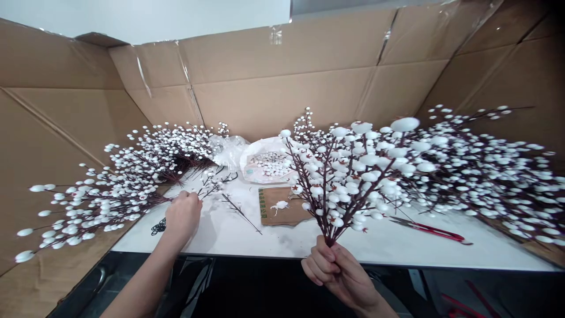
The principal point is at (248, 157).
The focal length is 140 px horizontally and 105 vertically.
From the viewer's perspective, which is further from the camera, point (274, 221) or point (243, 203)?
point (243, 203)

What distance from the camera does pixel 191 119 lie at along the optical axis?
0.67m

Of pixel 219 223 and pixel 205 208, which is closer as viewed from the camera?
pixel 219 223

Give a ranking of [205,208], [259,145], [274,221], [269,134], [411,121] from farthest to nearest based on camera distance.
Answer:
[269,134]
[259,145]
[205,208]
[274,221]
[411,121]

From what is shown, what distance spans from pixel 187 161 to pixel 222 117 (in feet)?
1.07

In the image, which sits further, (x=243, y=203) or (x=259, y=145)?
(x=259, y=145)

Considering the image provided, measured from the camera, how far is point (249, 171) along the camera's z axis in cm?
53.5

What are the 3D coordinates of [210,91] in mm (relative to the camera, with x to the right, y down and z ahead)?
(-165, -380, 599)

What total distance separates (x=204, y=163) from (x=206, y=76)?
0.48 metres

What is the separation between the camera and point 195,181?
0.54 metres

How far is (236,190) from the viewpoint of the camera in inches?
18.54

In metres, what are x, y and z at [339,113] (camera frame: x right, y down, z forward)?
(0.398, -0.257, 0.609)

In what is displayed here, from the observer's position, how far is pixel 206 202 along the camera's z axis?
1.422ft

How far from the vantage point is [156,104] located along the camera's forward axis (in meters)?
0.65

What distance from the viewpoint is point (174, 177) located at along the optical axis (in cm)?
51.6

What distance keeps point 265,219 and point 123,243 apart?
33.8 centimetres

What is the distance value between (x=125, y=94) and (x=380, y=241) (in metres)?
1.06

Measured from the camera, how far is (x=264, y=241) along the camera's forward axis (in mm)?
301

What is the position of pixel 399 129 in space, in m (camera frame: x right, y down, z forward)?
(0.129, -0.033, 0.118)

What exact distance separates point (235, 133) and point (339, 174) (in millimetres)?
585

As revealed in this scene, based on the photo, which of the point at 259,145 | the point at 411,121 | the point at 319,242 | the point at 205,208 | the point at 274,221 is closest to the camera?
the point at 411,121

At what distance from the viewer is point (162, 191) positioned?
1.610ft

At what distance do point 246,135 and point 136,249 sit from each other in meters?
0.63
